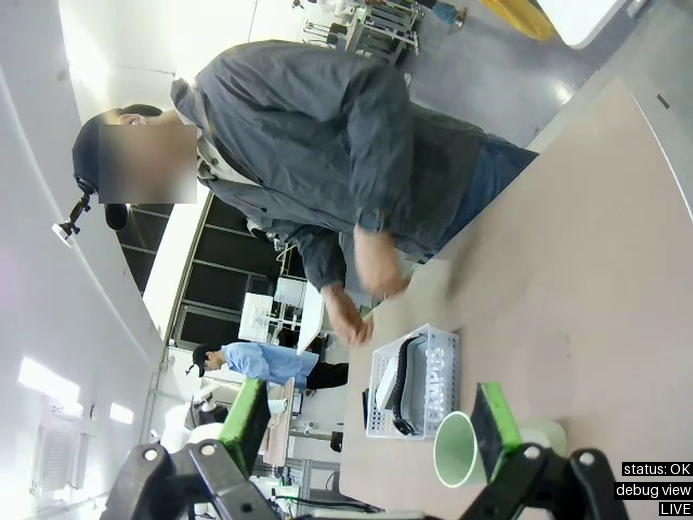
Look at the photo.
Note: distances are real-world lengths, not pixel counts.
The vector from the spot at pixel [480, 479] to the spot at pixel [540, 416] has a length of 16 centimeters.
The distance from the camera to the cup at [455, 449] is 42 centimeters.
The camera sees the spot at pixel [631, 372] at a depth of 34 centimeters.
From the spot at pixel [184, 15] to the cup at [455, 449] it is 469 centimeters.
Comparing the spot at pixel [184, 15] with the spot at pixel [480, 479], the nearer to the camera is the spot at pixel [480, 479].
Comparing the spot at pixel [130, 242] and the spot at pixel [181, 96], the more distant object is the spot at pixel [130, 242].
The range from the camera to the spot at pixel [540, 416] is 47 centimeters.
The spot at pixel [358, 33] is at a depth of 351 centimeters.
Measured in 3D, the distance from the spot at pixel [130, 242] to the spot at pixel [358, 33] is 438 centimeters.
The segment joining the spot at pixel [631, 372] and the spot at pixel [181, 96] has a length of 92 centimeters.
